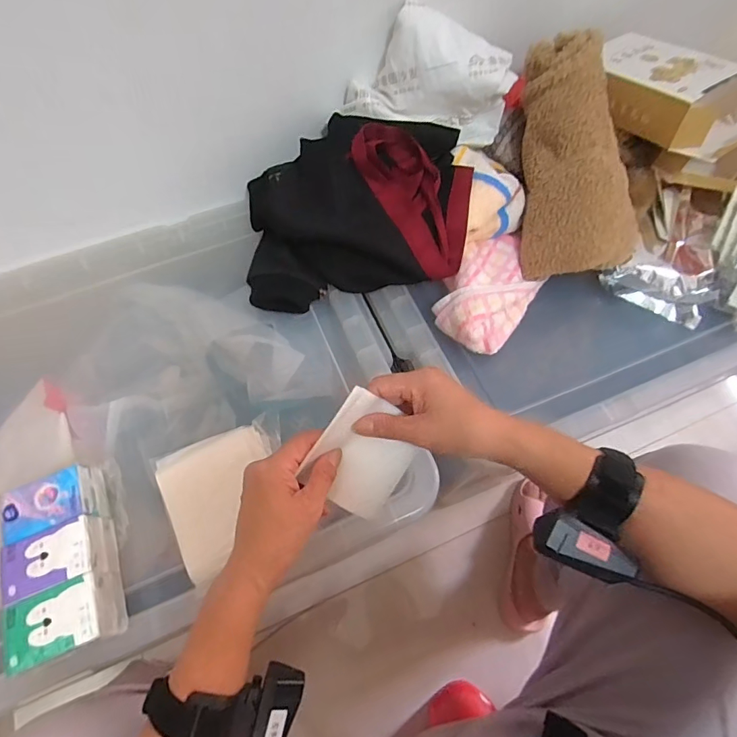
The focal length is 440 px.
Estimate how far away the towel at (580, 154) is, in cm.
51.4
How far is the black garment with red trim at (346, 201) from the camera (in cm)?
52.9
